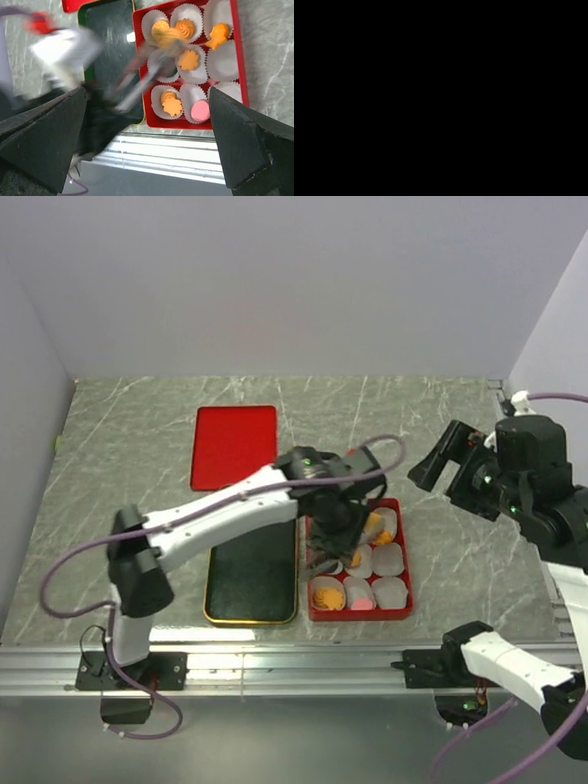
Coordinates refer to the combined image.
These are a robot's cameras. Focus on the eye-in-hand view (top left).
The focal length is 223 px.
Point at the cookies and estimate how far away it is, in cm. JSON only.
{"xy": [189, 59], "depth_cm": 45.6}
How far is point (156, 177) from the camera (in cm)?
54.0
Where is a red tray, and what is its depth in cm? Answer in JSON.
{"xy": [238, 45], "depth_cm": 39.0}
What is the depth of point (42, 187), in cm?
9.4
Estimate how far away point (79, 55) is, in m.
0.227
